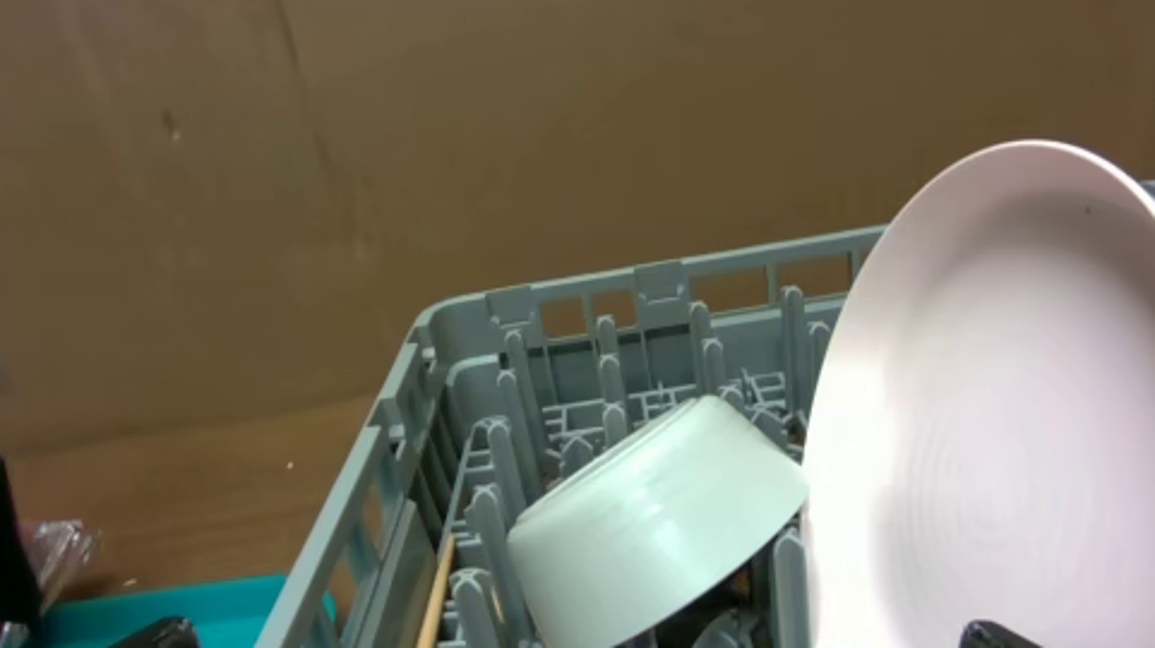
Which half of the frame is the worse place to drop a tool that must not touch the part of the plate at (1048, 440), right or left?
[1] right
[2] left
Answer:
[1] right
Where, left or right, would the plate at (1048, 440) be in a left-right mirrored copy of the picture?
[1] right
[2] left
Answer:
[2] left
